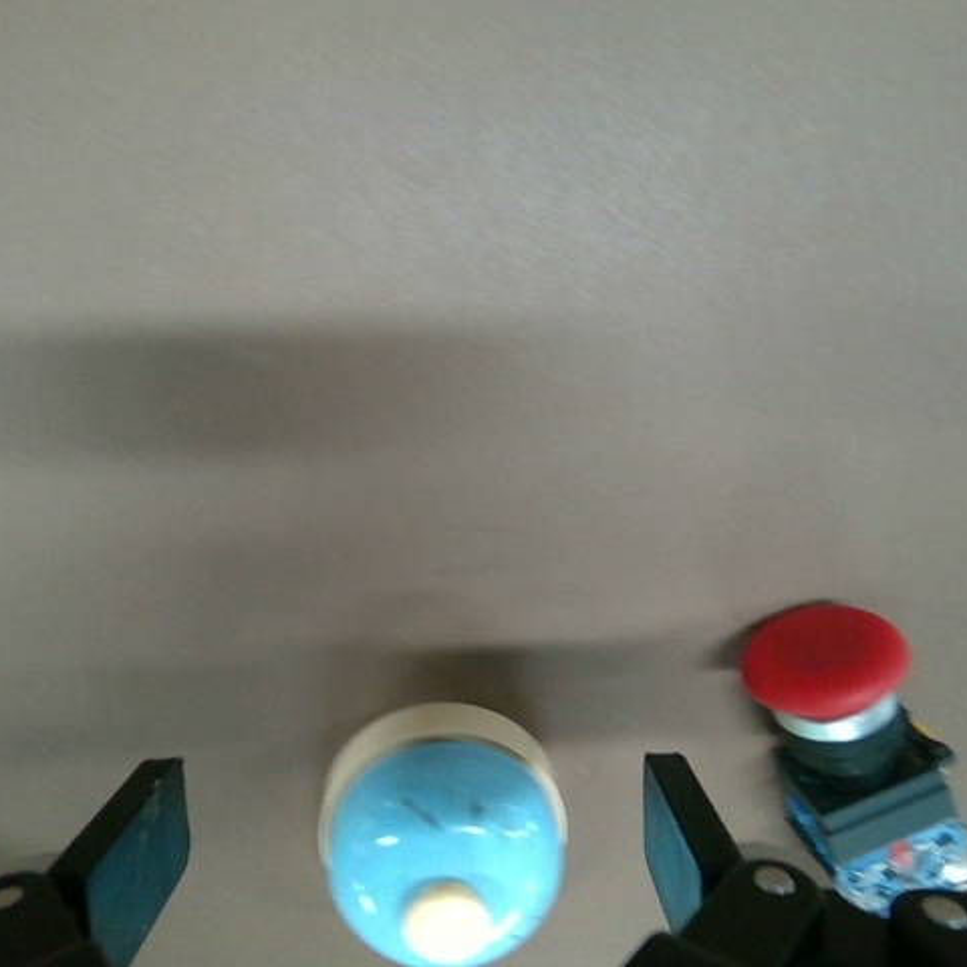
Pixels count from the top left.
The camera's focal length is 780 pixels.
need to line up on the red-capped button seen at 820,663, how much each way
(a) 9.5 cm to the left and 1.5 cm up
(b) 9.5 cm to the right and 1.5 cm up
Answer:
(b)
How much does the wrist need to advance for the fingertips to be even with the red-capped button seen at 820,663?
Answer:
2.1 cm
